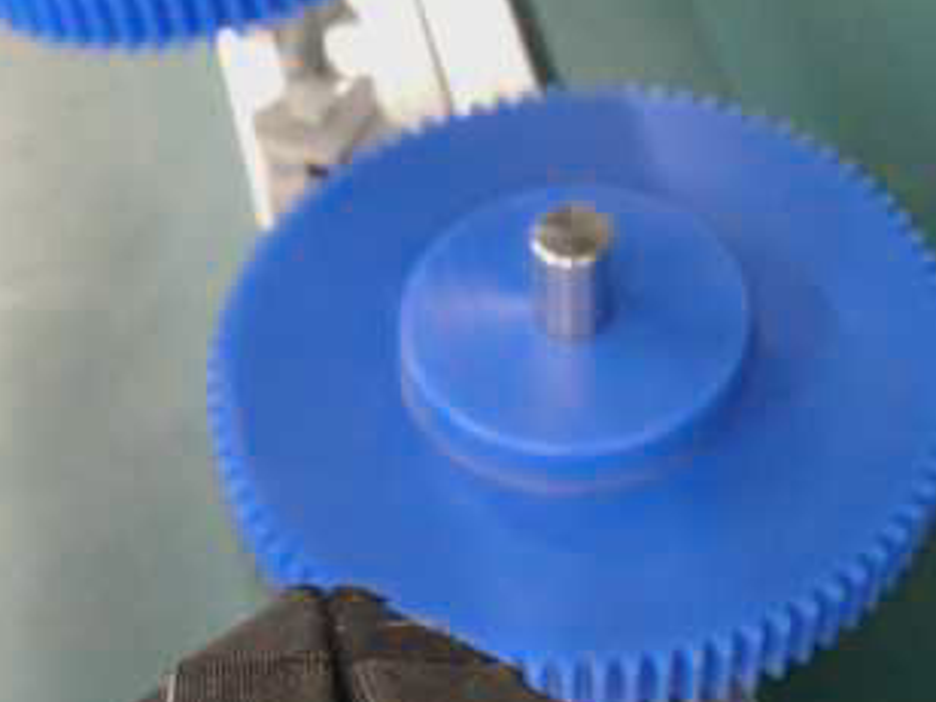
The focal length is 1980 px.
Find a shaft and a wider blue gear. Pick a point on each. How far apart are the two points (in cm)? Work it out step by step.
Shaft: pixel (329, 47), depth ≈ 40.7 cm
Wider blue gear: pixel (591, 402), depth ≈ 30.0 cm
Gap across the image ≈ 9.0 cm
Depth gap = 40.7 - 30.0 = 10.7 cm
Distance = √(gap across the image² + depth gap²) = √(9.0² + 10.7²) = 14.0 cm
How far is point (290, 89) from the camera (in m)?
0.39
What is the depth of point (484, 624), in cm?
29.7
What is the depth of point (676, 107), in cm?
34.1
